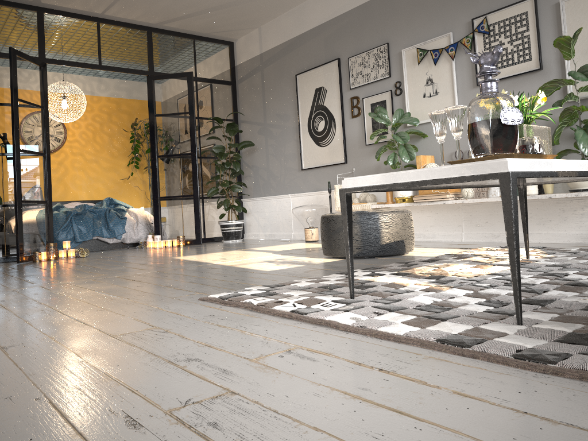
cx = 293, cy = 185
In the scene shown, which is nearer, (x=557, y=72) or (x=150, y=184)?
(x=557, y=72)

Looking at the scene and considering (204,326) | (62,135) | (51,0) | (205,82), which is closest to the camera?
(204,326)

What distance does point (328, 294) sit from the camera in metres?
2.17

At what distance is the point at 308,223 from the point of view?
590 centimetres

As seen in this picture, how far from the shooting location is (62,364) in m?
1.43

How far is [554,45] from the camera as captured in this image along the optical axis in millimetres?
3705

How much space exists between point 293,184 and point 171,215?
1.67m

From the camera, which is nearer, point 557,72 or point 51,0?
point 557,72

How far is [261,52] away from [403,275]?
17.1 feet

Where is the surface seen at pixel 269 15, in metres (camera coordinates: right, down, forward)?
(-0.33, -2.27, 6.80)

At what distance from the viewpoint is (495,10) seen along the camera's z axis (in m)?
4.38

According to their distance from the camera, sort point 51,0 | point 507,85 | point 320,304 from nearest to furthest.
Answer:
point 320,304 → point 507,85 → point 51,0

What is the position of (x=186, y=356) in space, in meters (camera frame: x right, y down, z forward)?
(-0.30, 0.48, 1.43)

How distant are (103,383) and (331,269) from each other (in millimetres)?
2096

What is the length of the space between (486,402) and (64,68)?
8.86m

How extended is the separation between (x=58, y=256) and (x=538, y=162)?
5836 mm

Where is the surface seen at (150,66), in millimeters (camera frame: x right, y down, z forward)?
(-1948, -1618, 6881)

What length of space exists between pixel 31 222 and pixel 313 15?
4.07 meters

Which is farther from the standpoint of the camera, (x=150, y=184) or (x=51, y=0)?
(x=150, y=184)

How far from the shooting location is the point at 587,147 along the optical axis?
348 centimetres

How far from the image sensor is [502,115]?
5.38 feet

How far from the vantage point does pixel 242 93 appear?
24.9 ft

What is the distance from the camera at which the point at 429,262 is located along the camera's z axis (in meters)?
3.10
